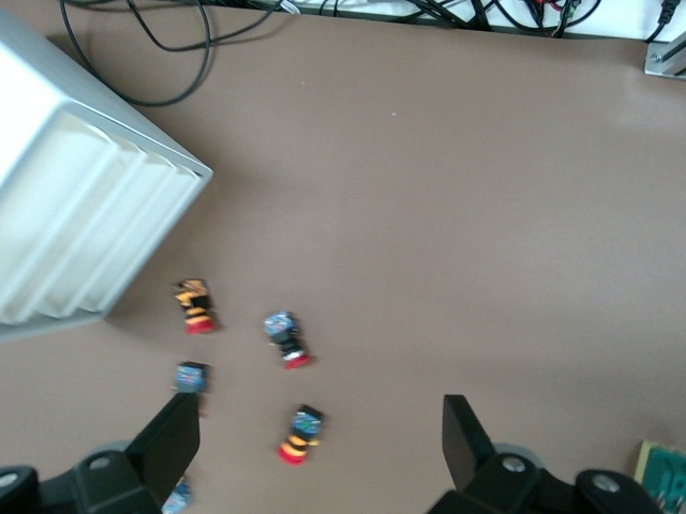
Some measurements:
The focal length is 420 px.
In which direction and by how much should the end effector translate sideways to align with the white slotted rack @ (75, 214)?
Around 26.8 centimeters to the left.
How far must you still advance to be level with the white slotted rack?
26.6 centimeters in the pointing direction.
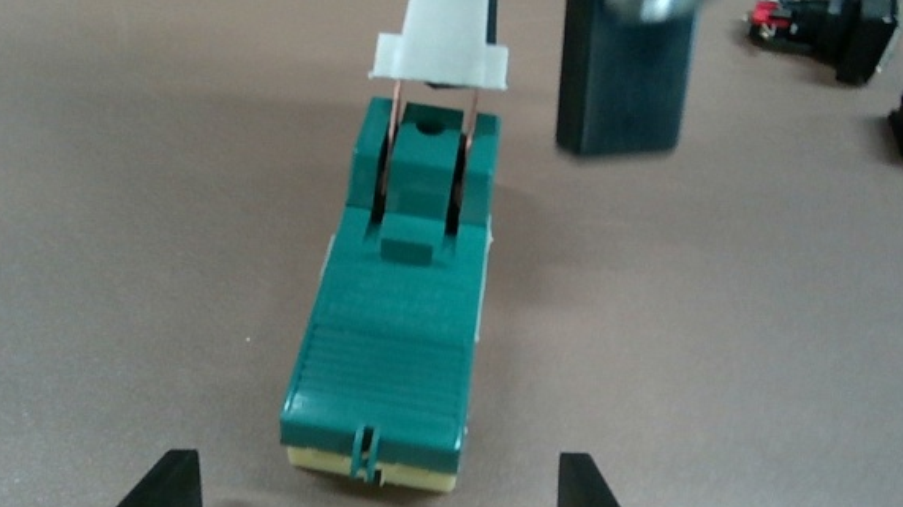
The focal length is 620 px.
In which direction and by how much should the end effector translate sideways to align with the load switch @ (389, 329)?
Around 0.3 centimeters to the right.
